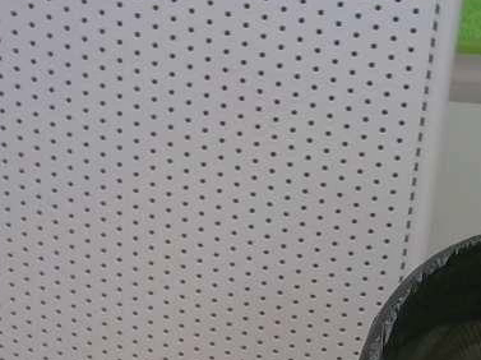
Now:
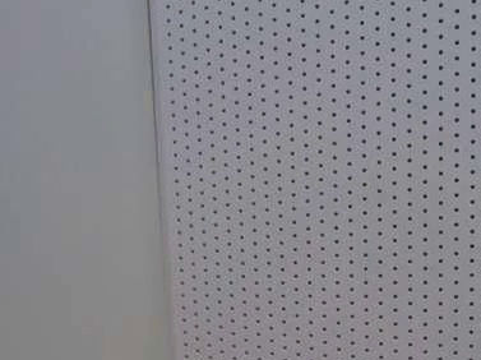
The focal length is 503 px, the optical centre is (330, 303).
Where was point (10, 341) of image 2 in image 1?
out of view
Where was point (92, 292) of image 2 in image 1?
out of view
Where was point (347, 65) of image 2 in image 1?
out of view
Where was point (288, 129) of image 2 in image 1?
out of view
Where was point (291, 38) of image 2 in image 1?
out of view
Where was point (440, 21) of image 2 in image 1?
out of view
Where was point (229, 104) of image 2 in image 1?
out of view
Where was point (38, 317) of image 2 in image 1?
out of view
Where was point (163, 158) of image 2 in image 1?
out of view
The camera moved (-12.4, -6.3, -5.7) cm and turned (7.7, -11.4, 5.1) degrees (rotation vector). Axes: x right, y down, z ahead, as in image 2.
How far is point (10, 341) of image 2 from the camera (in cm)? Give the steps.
Match in image 1: out of view, so can't triangulate
Depth by eye: about 78.3 cm
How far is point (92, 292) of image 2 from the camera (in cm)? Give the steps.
Match in image 1: out of view, so can't triangulate
Depth by eye: about 73.2 cm
